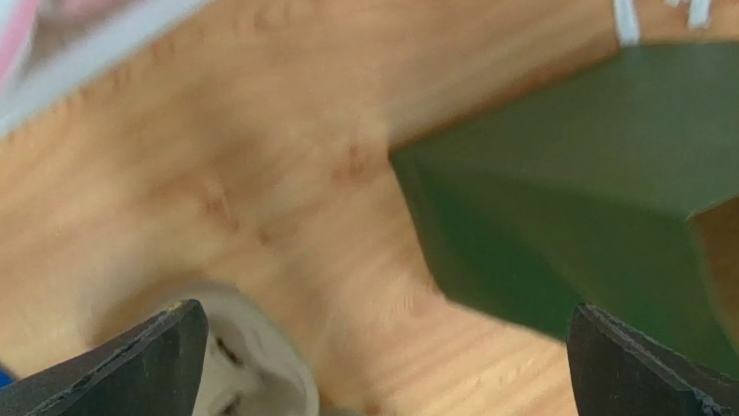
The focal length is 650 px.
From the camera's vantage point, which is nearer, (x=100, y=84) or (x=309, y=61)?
(x=100, y=84)

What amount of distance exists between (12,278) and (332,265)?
18.6cm

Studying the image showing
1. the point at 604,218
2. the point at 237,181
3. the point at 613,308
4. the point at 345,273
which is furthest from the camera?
the point at 345,273

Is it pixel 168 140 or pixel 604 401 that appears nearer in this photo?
pixel 604 401

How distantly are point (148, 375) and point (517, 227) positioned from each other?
21.4 cm

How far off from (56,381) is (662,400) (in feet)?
0.299

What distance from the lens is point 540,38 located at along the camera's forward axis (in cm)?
44.9

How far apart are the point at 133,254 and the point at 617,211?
0.914 ft

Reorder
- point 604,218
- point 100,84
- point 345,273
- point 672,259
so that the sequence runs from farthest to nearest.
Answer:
point 345,273 > point 100,84 > point 604,218 > point 672,259

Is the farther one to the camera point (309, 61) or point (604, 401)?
point (309, 61)

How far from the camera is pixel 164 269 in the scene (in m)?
0.390

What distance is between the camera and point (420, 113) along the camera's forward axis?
0.429 meters

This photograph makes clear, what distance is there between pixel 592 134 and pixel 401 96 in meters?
0.156

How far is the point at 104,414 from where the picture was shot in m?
0.097

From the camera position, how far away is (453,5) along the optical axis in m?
0.428

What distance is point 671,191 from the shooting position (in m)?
0.210

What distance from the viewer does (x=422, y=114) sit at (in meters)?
0.429

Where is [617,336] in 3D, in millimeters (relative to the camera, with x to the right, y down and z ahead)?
(46, 24, 116)

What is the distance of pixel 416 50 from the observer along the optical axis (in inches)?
16.67

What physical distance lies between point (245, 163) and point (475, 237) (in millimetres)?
149

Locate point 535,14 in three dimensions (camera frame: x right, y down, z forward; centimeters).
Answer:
(11.5, -13.3, 44.6)

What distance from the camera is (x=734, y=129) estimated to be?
0.243 metres

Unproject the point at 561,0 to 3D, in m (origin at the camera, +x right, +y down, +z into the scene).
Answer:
(0.134, -0.144, 0.451)
